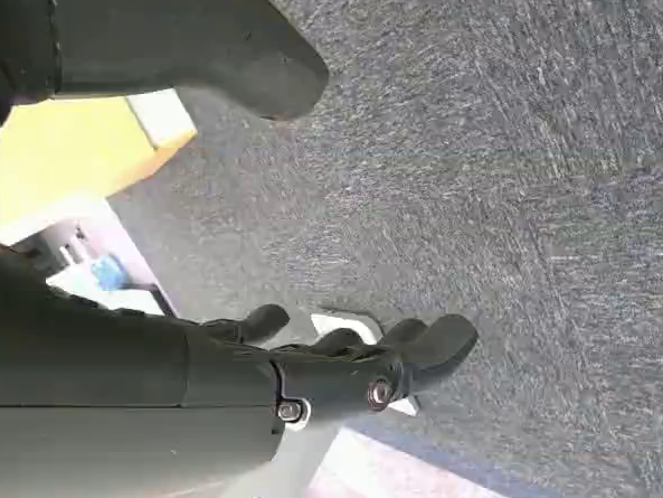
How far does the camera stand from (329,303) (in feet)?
4.292

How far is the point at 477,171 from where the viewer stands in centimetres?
73.6

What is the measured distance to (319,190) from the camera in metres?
1.070

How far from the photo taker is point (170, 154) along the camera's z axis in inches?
60.68

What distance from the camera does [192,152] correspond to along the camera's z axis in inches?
57.32

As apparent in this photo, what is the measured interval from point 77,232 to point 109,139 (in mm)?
2914

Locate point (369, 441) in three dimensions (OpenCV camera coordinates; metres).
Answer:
(0.128, 0.648, 1.613)

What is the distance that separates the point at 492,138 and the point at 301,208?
0.564 metres

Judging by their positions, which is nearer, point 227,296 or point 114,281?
point 227,296

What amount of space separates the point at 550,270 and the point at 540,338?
0.495 feet

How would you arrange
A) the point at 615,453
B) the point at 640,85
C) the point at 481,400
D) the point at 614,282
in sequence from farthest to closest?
the point at 481,400 → the point at 615,453 → the point at 614,282 → the point at 640,85

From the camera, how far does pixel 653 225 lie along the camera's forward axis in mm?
586

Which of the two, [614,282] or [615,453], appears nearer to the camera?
[614,282]

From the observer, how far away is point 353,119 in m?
0.870

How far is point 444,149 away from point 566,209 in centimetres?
20.3

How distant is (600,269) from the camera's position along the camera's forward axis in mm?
669

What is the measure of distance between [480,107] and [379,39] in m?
0.192

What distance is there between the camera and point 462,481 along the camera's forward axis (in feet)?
4.233

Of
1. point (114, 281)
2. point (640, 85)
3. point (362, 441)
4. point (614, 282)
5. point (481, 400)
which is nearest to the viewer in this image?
point (640, 85)

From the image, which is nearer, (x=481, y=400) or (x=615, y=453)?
(x=615, y=453)

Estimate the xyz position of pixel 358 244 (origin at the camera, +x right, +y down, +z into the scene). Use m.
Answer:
(0.059, -0.009, 1.066)

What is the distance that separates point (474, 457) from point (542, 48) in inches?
38.19

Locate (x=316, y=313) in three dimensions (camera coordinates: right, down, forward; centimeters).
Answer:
(-4.1, 18.5, 137.8)
